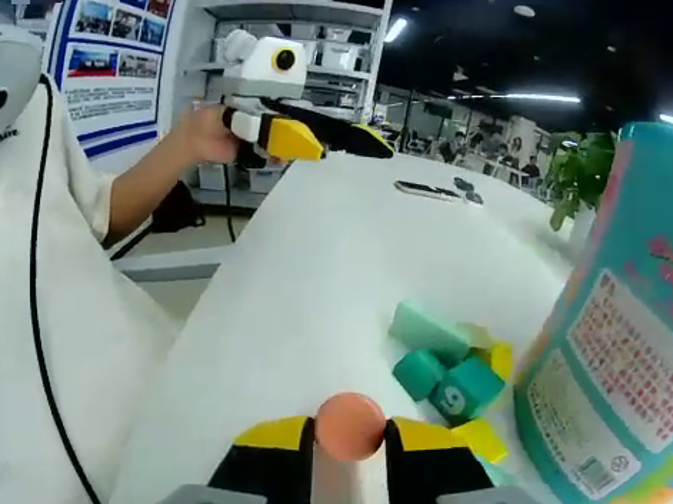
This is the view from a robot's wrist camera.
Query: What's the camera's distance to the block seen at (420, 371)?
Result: The depth of the block seen at (420, 371) is 17.8 centimetres.
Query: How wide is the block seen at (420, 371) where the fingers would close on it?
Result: From the image, the width of the block seen at (420, 371) is estimated at 2.7 centimetres.
